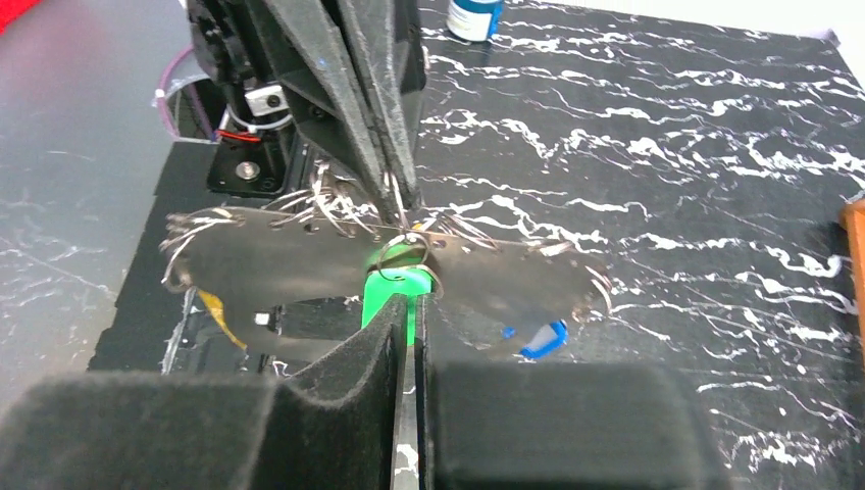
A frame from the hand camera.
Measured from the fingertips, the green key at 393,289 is 1 centimeter away.
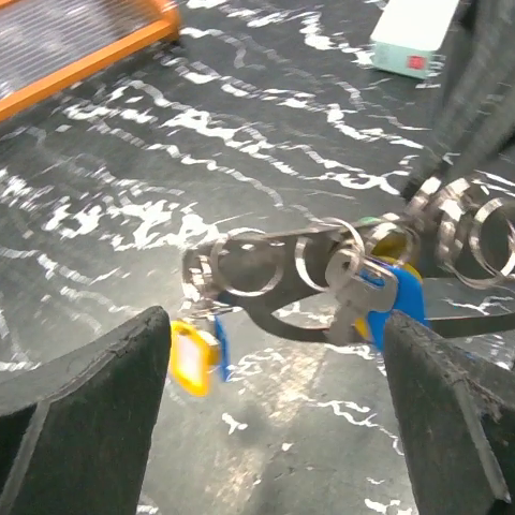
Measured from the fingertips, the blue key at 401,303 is 4 centimeters away.
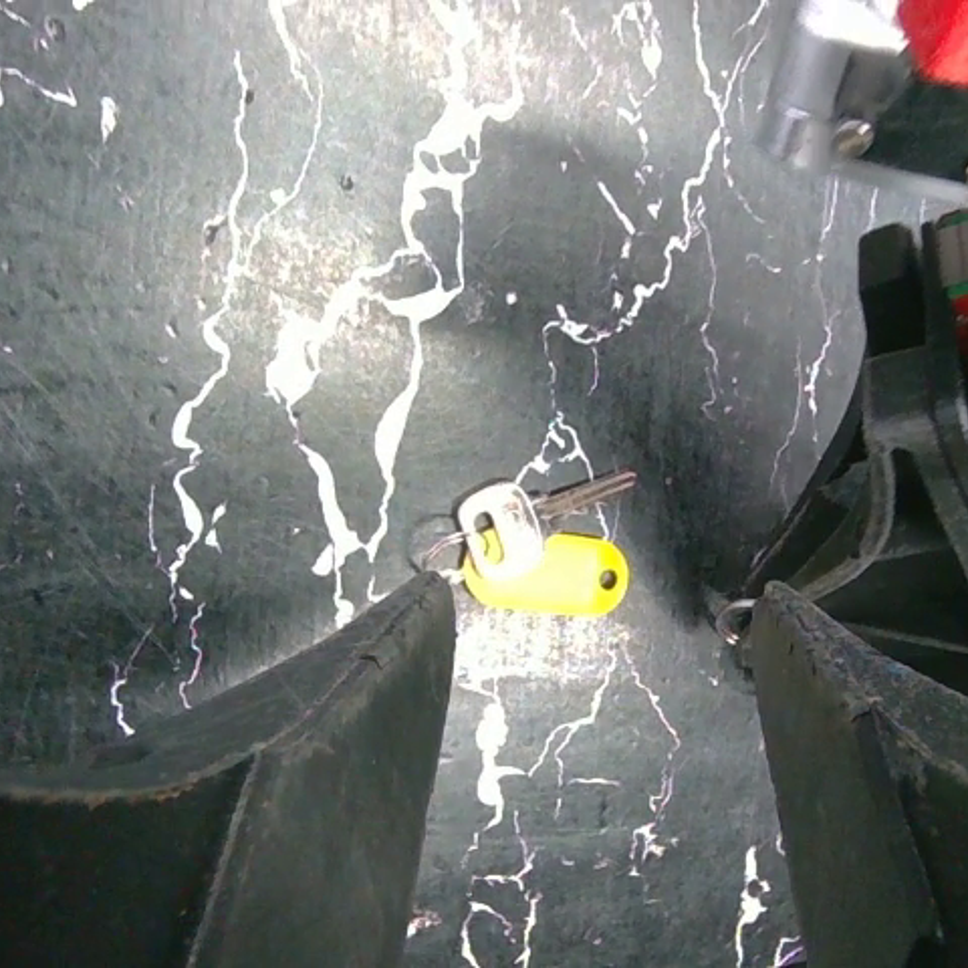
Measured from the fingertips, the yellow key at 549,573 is 9 centimeters away.
